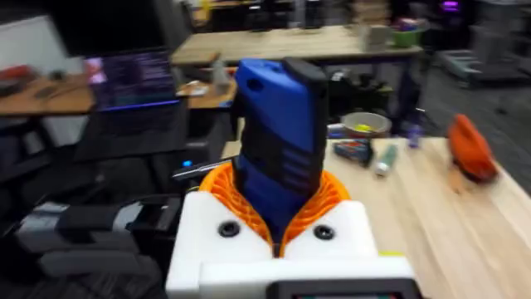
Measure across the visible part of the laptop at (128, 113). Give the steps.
Real size ≈ 37.7 cm
Edges: (123, 52), (133, 156)
Apparent size = √((133 − 123)² + (156 − 52)²) = 104 px
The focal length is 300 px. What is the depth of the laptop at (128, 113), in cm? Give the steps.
Distance from the camera = focal length × real size / apparent size = 300 × 37.7 / 104 = 108.8 cm
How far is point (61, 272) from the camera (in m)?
0.49
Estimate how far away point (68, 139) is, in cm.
239.0
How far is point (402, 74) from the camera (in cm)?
225.8
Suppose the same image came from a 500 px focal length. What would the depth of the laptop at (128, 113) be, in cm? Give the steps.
Distance from the camera = focal length × real size / apparent size = 500 × 37.7 / 104 = 181.2 cm
